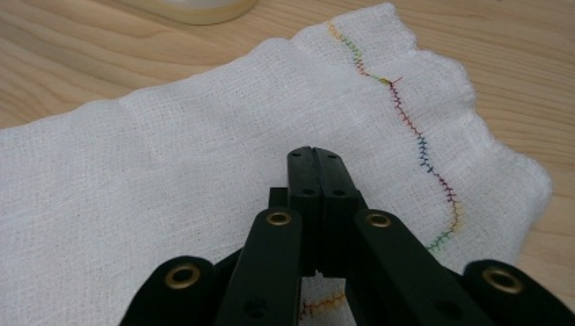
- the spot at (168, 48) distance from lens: 0.161 m
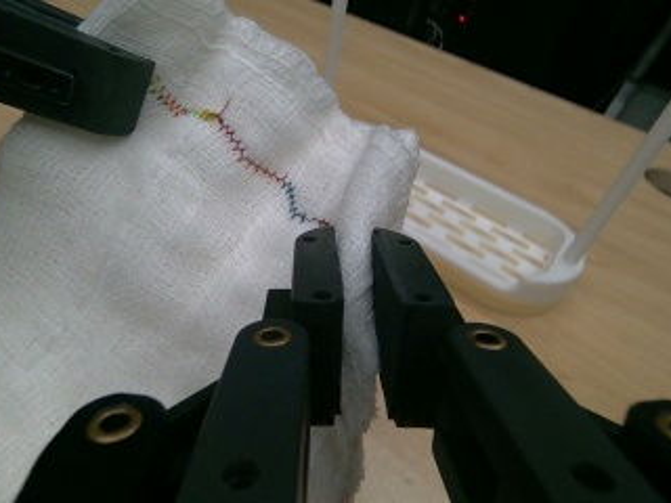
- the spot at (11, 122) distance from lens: 0.273 m
